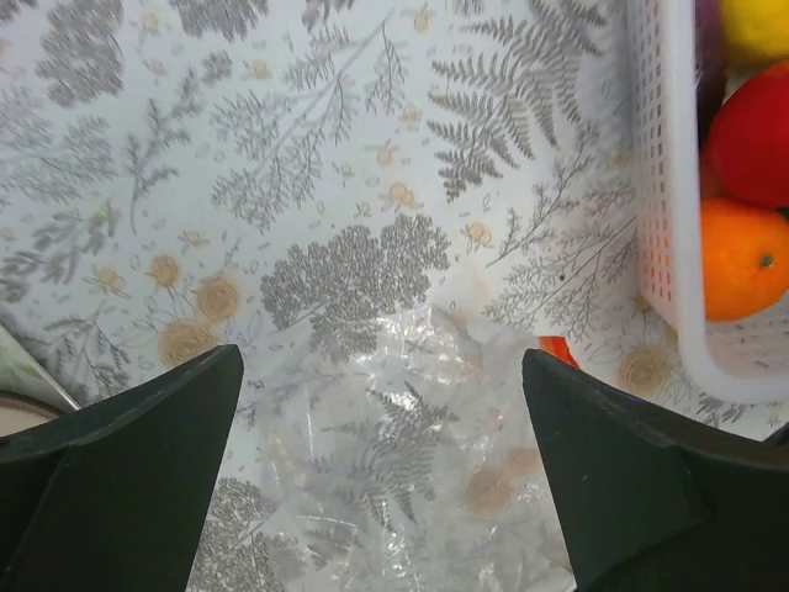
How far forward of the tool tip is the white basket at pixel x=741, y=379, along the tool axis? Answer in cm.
4.6 cm.
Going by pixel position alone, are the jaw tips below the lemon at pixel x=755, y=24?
Yes.
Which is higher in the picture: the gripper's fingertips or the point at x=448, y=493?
The gripper's fingertips.
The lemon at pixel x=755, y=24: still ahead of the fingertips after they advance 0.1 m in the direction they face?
Yes.
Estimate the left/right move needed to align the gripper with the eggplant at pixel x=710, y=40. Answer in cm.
Right: 19.1 cm.
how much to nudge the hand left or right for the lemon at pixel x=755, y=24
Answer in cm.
Right: 21.1 cm.
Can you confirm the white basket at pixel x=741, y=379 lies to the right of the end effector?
Yes.
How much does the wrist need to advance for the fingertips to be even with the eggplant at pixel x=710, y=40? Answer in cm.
21.6 cm.
